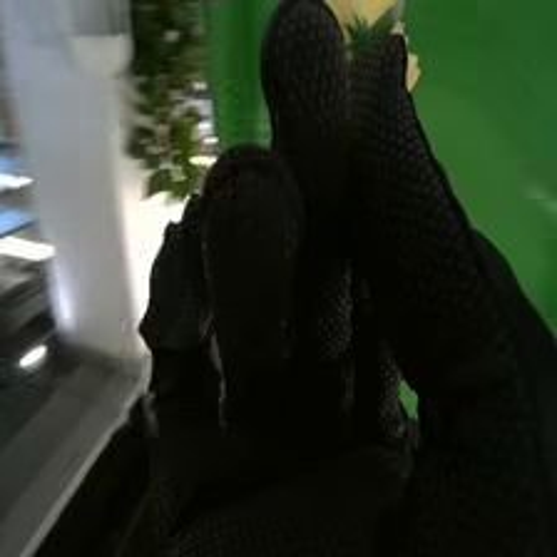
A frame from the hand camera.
What's the range from the camera to point [90, 187]?
[1] 2.79 m
[2] 1.41 m
[3] 5.52 m
1
For this image, determine the depth of point [33, 100].
[1] 1.59 m
[2] 2.67 m
[3] 4.48 m
2
How much farther than point [433, 58] is point [118, 187] from the camera?
[1] 1.23 m
[2] 0.88 m
[3] 0.63 m
[4] 1.73 m
4
Find the distance between point [93, 118] and the camera.
[1] 5.67 m
[2] 12.25 m
[3] 2.62 m
[4] 26.50 m
3
Please identify which of point [496, 152] and point [140, 162] is nearest the camera.
[1] point [496, 152]
[2] point [140, 162]
1
Work out how far point [140, 162] is from point [433, 58].
[1] 5.92 m
[2] 2.81 m
2
